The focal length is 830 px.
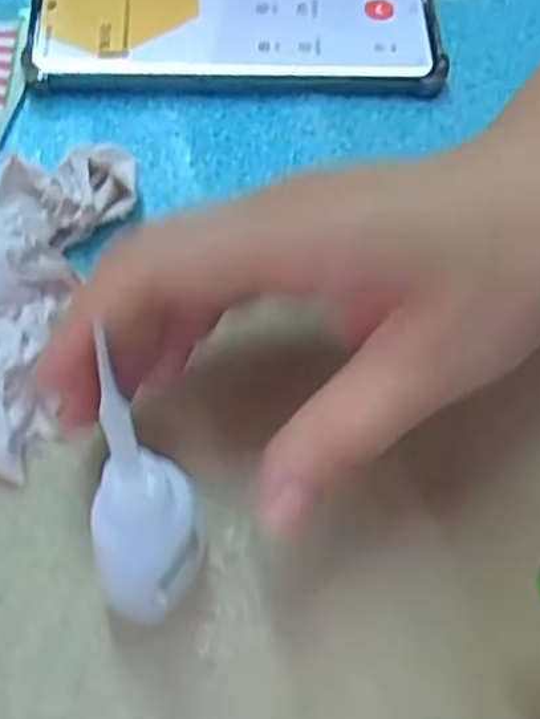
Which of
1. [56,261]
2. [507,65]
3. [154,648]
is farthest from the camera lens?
[507,65]

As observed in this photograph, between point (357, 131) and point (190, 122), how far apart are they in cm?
6.6

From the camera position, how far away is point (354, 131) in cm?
32.5

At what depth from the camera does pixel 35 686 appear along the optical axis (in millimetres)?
217

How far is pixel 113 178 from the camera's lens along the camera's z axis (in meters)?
0.288

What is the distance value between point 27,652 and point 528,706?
5.23 inches

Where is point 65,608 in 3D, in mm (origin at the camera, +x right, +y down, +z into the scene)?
(-57, 69, 228)

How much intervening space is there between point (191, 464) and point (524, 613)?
0.101 m

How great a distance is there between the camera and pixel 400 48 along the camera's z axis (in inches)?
13.14

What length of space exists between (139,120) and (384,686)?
0.223 meters

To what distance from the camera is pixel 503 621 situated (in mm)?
234

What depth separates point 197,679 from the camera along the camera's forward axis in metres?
0.221

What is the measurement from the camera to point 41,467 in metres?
0.245

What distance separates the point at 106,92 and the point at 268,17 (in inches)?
2.95

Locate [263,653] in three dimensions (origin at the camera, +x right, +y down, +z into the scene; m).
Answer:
(-0.002, 0.079, 0.226)

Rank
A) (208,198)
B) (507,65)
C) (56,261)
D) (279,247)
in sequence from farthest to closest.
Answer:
(507,65) → (208,198) → (56,261) → (279,247)

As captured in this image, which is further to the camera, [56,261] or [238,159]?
[238,159]

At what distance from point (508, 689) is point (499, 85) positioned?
0.231 meters

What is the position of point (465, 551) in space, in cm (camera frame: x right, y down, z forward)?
(5.4, 5.4, 24.0)

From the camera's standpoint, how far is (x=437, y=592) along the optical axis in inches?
9.30

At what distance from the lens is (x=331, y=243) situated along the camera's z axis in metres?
0.194

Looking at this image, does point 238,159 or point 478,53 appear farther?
point 478,53

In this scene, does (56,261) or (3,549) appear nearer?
(3,549)
